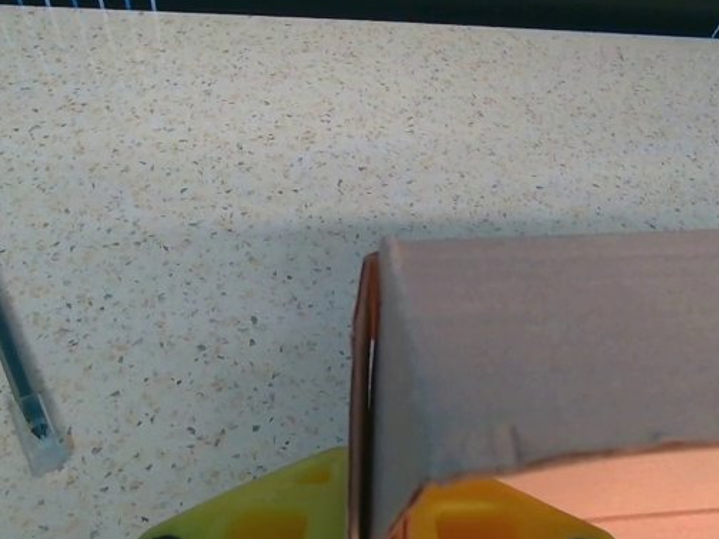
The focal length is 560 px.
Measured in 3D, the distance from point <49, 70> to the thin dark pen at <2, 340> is 0.199 m.
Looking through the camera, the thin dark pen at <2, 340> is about 0.232 m away.
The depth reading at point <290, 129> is 0.344 m.
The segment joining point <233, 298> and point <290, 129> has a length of 0.129 m.
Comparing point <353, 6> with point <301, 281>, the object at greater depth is point <353, 6>.
